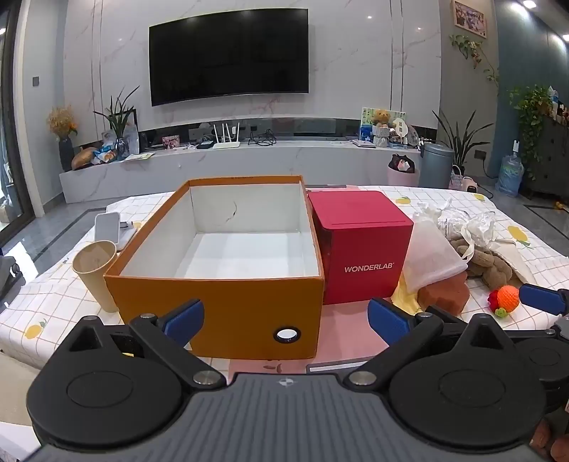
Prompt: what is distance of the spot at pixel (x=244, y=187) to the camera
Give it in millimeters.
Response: approx. 470 millimeters

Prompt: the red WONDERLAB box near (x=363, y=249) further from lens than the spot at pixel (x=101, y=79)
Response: no

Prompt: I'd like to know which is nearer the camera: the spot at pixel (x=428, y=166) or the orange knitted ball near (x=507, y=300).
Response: the orange knitted ball near (x=507, y=300)

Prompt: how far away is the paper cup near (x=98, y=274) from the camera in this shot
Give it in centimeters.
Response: approx. 26.9 centimeters

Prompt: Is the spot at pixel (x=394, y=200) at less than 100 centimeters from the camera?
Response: yes

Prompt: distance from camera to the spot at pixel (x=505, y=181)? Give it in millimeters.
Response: approx. 1954 millimeters

